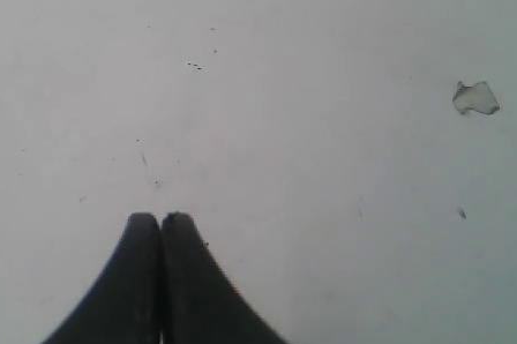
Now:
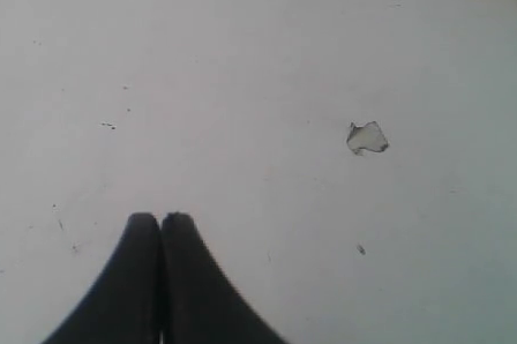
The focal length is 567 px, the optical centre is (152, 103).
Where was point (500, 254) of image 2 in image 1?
out of view
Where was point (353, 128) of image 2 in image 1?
[461, 87]
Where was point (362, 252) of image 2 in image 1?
[463, 216]
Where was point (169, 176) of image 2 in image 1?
[255, 121]
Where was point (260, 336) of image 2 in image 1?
on the gripper
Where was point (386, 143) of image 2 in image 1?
[496, 105]
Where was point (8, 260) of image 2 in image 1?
[91, 188]
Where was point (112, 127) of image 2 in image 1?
[198, 67]
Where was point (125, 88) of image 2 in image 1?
[212, 29]
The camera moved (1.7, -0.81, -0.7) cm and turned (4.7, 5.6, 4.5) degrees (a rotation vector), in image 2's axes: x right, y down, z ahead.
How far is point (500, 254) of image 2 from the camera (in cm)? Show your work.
In image 1: out of view, so can't triangulate
Depth ≈ 24.9 cm
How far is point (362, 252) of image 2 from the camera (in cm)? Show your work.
In image 1: (463, 216)
Lens distortion: small
Without the rotation = (463, 216) rotated by (-4.7, -5.6, -4.5) degrees = (408, 236)
Shift in x = 408 − 362 = 46 px
Pixels from centre = 408 − 152 = 256 px
Depth = (focal length × move right − pixels from centre × move ahead) ÷ shift = (567 × 1.7 − 256 × (-0.7)) ÷ 46 = (963.9 − (-179.2)) ÷ 46 = 1143.1 ÷ 46 = 24.8 cm
